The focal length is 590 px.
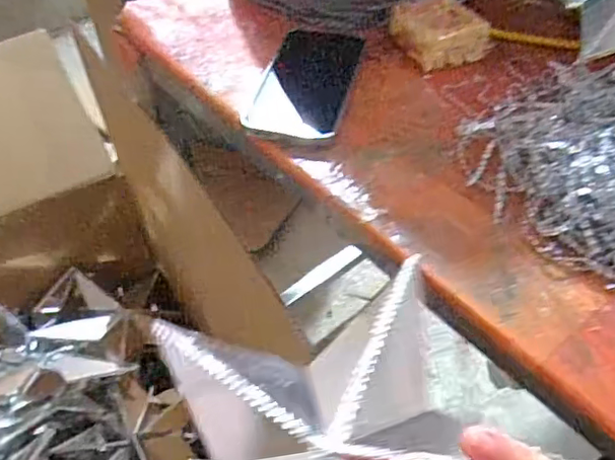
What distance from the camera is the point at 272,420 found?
0.958ft

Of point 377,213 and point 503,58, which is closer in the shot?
point 377,213

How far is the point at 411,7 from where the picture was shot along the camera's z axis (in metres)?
0.556

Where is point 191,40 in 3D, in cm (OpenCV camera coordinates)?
(-10.9, -17.9, 55.9)

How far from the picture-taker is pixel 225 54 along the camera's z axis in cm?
54.7

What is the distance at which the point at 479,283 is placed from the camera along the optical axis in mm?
379

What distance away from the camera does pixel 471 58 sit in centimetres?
53.2

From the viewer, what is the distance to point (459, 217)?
41.2 centimetres

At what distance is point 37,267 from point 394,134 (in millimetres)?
767

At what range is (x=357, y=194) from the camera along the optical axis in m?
0.434

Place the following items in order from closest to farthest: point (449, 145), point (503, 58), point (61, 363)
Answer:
point (449, 145), point (503, 58), point (61, 363)

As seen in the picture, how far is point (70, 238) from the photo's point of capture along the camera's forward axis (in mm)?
1027

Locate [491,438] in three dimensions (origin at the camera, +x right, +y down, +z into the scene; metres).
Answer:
(0.062, 0.070, 0.200)

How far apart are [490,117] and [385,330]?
0.223 m

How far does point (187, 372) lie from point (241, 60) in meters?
0.316

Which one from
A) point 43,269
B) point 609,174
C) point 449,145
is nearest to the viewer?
point 609,174

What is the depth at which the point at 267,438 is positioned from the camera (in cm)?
29.0

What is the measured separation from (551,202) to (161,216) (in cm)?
81.2

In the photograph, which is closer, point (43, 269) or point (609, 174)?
point (609, 174)

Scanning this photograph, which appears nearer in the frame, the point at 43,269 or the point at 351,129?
the point at 351,129

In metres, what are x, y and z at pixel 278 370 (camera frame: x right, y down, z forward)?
(-0.016, 0.076, 0.323)

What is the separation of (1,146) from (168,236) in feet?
1.154

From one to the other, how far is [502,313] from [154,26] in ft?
1.384
